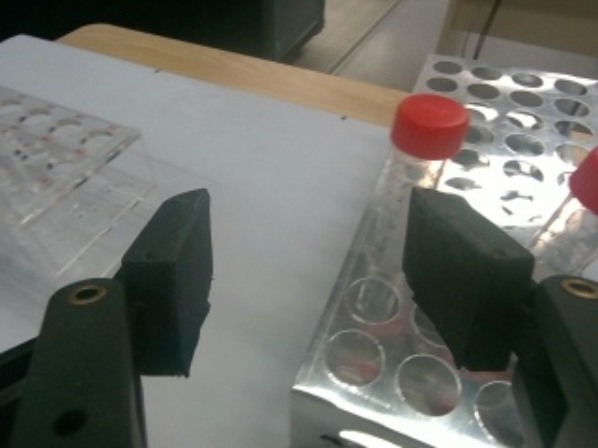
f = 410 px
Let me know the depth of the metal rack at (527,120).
about 21.9 centimeters

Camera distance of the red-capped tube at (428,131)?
about 11.4 centimeters

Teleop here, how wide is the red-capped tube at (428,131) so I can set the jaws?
about 2.0 centimeters

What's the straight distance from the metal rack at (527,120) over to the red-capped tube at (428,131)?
about 14.4 centimeters

